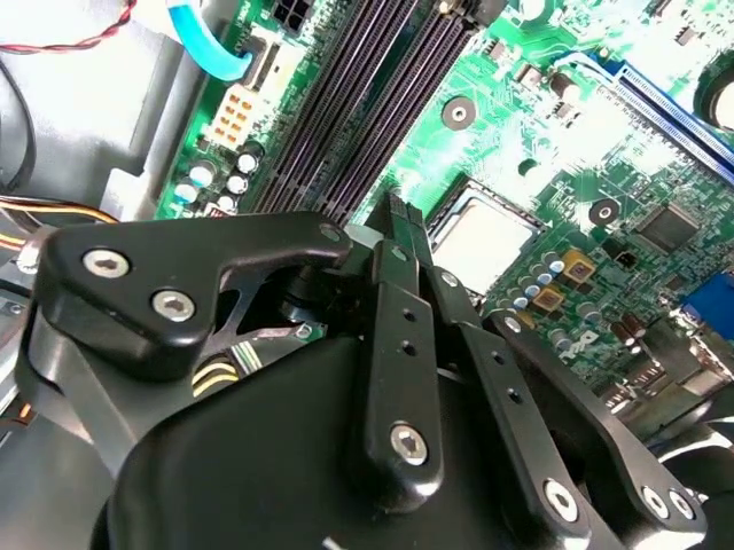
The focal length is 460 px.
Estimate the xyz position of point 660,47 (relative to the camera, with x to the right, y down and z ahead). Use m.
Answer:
(0.098, -0.075, 0.149)

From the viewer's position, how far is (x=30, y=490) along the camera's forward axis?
0.205m

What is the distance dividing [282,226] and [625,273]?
0.165 meters

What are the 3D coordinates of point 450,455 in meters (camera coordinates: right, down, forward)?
(0.014, 0.031, 0.075)

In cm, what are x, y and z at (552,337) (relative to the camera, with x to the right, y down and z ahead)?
(9.0, 3.1, 21.9)

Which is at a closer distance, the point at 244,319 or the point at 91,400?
the point at 91,400

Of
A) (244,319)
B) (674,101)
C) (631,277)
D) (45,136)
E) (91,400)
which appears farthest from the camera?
(631,277)

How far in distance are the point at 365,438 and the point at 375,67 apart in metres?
0.123

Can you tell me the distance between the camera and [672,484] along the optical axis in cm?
9.4

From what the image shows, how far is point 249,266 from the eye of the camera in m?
0.092

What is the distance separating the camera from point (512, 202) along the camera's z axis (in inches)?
7.12

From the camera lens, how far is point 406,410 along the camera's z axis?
0.230 ft

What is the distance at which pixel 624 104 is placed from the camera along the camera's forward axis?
0.159 metres

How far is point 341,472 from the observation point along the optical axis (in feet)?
0.209

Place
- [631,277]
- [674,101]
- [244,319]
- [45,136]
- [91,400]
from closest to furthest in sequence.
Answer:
1. [91,400]
2. [244,319]
3. [674,101]
4. [45,136]
5. [631,277]

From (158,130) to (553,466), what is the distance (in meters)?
0.170

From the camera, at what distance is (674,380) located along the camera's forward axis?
195mm

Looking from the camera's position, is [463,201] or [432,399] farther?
[463,201]

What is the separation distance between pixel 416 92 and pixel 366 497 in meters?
0.129

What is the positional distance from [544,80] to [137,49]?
0.143 metres

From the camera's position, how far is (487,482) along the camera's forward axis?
7.5 centimetres

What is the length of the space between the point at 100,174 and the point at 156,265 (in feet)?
0.452

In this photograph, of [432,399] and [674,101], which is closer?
[432,399]
